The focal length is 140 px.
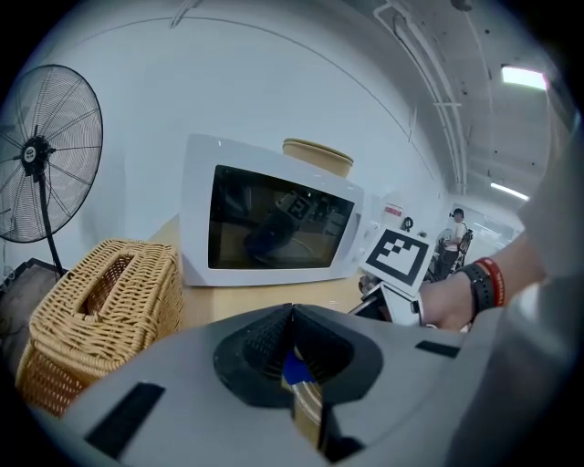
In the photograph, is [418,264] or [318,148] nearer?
[418,264]

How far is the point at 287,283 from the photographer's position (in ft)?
0.972

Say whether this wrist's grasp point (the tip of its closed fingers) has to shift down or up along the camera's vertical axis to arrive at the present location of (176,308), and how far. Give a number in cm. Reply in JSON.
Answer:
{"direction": "down", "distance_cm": 5.2}

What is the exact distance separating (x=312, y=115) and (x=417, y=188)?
2.048 m

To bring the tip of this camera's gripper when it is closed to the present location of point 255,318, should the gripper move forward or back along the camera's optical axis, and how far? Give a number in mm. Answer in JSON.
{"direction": "back", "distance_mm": 33}

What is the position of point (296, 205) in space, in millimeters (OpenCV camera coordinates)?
(7, -49, 234)

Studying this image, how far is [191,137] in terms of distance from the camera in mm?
132

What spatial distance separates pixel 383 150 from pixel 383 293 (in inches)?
66.24

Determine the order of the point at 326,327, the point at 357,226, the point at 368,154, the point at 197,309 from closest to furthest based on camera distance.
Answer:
1. the point at 326,327
2. the point at 197,309
3. the point at 357,226
4. the point at 368,154

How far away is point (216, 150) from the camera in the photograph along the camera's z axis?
0.502 ft

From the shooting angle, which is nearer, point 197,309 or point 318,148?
point 197,309

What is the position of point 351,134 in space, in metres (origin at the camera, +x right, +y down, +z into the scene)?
(0.514, -0.862, 0.991)

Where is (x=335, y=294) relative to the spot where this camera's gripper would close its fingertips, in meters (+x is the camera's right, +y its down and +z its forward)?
(0.100, 0.098, 0.212)

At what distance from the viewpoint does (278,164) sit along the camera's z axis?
7.60 inches

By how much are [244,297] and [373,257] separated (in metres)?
0.232

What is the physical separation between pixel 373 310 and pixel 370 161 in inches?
58.49

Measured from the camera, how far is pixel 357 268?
392 millimetres

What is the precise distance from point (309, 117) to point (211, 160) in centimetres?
103.1

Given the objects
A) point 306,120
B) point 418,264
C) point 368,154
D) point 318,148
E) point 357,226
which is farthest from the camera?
point 368,154

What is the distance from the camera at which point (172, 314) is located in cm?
12.8

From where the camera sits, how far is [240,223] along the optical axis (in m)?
0.209

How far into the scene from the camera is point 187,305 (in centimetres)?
18.5

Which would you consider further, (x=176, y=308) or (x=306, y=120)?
(x=306, y=120)

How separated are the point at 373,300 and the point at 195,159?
0.266 metres

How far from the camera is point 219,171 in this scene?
16.6 cm

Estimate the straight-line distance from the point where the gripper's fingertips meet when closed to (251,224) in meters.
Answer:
0.147

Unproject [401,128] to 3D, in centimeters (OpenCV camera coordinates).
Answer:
(135.1, -130.6, 118.0)
